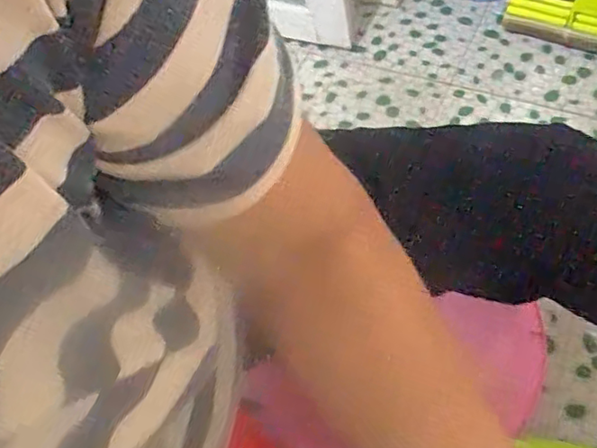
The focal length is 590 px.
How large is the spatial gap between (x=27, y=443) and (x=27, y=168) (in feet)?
0.311

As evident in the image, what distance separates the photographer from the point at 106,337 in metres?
0.234

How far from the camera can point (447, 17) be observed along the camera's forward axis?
116.4 centimetres

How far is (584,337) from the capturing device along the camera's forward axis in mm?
750

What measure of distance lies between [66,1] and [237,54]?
66 mm

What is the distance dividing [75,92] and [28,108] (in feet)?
0.052

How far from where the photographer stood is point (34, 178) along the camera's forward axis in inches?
7.05

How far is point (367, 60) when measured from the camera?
44.74 inches

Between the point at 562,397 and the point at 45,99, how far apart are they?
0.761 metres

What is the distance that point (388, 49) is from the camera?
44.97 inches

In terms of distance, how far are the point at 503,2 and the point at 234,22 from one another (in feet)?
3.563

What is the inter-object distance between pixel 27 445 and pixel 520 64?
1.064 meters

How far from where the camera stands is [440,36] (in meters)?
1.140

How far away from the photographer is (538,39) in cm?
108.5

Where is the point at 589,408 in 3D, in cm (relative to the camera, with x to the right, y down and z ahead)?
(36.8, 23.1, 73.9)

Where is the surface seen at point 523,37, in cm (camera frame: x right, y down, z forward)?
(45.0, -37.1, 109.7)

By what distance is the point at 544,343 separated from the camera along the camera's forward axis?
2.519 feet

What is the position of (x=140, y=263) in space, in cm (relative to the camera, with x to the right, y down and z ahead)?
(-6.1, 1.4, 24.5)
